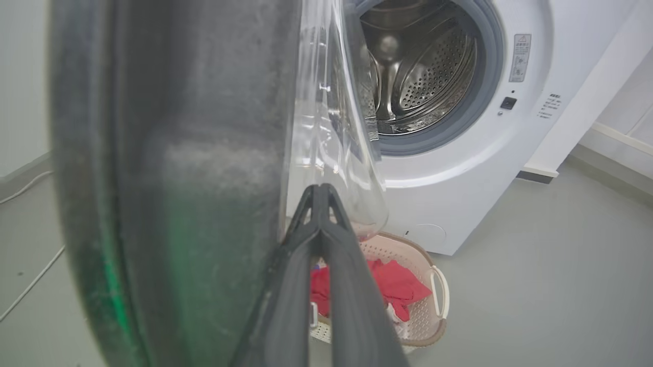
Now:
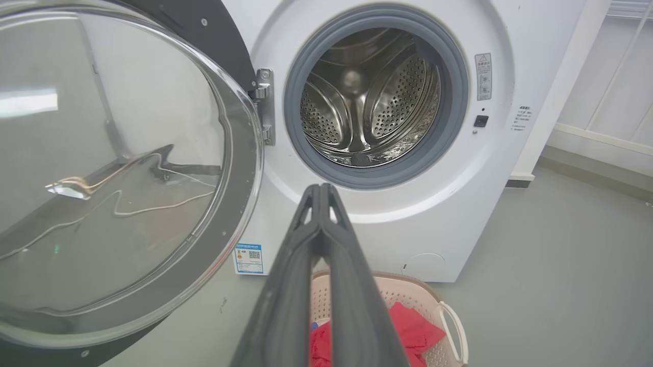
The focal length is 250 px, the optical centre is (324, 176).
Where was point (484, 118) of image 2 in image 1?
[512, 101]
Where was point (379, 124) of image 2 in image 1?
[409, 96]
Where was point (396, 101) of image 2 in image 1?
[430, 73]
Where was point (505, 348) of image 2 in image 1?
[485, 320]
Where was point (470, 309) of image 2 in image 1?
[461, 282]
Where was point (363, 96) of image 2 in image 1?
[397, 64]
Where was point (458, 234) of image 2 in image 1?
[463, 211]
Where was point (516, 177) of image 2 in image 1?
[538, 171]
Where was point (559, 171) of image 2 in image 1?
[586, 173]
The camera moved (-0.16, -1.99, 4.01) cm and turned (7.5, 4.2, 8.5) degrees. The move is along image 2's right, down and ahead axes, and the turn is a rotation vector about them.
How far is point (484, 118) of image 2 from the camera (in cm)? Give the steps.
In image 1: (512, 101)
Lens distortion: too large to triangulate
Estimated depth ≈ 46.9 cm
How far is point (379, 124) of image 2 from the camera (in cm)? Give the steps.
In image 1: (409, 96)
Lens distortion: small
Without the rotation = (409, 96) rotated by (-7.5, -4.2, -8.5) degrees = (377, 122)
Parallax in x = 377 − 379 = -2 px, too small to triangulate
Estimated depth ≈ 88.7 cm
